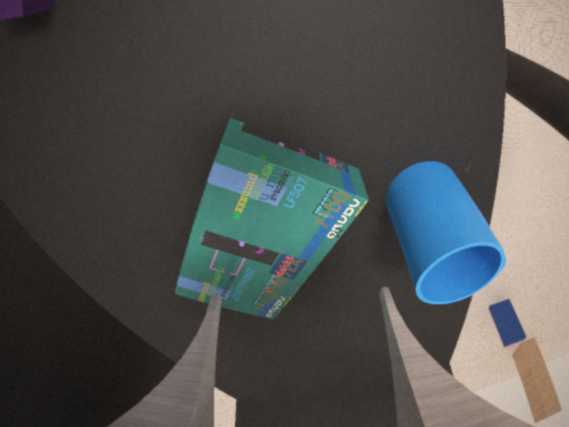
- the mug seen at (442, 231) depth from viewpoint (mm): 174
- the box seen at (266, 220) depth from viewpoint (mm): 214
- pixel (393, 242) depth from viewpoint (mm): 286
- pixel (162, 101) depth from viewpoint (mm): 195
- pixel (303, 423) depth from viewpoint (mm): 595
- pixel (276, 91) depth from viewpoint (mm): 192
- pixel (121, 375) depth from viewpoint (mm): 607
